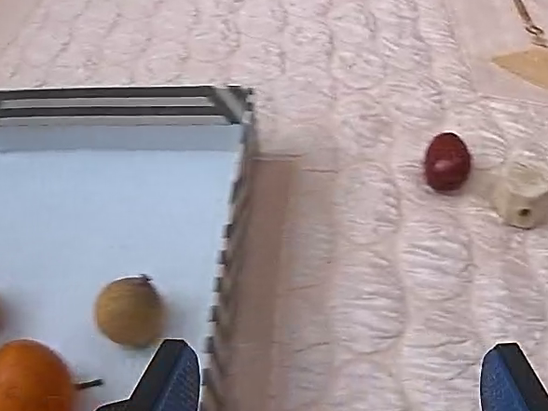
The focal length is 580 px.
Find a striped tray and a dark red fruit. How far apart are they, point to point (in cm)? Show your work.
Striped tray: pixel (47, 119), depth ≈ 23.7 cm
Dark red fruit: pixel (445, 161), depth ≈ 23.6 cm
Gap across the image ≈ 18.0 cm
Depth gap = 23.7 - 23.6 = 0.1 cm
Straight-line distance = √(gap across the image² + depth gap²) = √(18.0² + 0.1²) = 18.0 cm
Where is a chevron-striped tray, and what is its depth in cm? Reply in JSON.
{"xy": [52, 191], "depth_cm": 23.5}
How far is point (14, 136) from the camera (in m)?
0.243
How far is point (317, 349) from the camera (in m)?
0.197
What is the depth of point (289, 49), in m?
0.305
